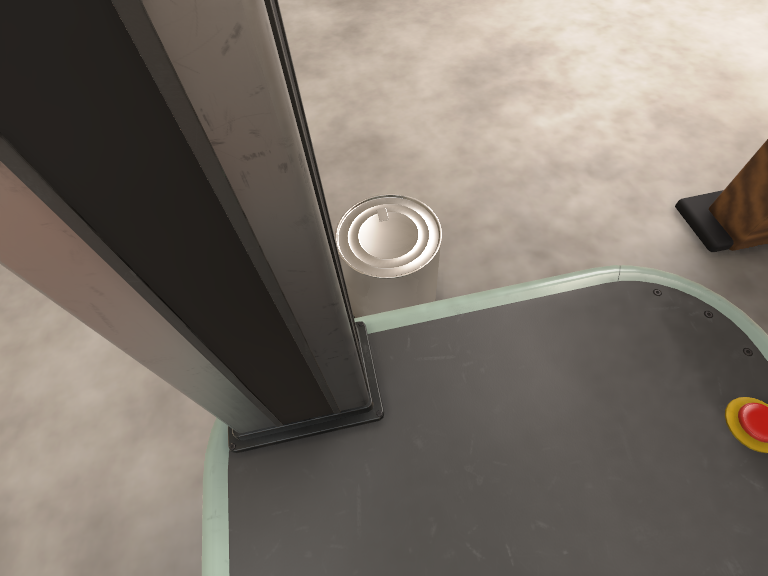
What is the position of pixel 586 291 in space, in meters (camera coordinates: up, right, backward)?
(-0.004, 0.213, -0.455)

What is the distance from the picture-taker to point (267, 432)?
381mm

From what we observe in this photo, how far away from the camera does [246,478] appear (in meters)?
0.376

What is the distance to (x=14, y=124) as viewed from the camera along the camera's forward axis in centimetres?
11.7

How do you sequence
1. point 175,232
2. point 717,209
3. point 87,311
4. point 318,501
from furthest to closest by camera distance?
1. point 717,209
2. point 318,501
3. point 87,311
4. point 175,232

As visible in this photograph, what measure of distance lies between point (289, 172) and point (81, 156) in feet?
0.200

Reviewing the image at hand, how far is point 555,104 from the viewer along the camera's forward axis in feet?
3.338

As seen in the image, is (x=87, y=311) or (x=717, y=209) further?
(x=717, y=209)

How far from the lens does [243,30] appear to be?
11.0 centimetres

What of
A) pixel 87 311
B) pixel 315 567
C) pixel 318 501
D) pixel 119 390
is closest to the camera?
pixel 87 311

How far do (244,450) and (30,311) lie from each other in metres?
0.669

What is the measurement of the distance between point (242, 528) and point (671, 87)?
1242mm

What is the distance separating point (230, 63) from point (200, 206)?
55mm

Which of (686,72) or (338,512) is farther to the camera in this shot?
(686,72)

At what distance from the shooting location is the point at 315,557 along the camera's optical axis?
13.47 inches

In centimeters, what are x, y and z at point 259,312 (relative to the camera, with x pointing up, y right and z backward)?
(-1.2, -6.3, -22.0)

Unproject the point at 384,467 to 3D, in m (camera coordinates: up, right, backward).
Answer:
(-0.155, 0.000, -0.374)

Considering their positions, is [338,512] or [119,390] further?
[119,390]

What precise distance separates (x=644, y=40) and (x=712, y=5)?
27.8cm

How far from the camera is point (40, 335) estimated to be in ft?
2.503

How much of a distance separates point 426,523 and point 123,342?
0.878ft

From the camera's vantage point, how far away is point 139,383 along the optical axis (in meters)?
0.705

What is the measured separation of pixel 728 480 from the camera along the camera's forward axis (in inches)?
13.99
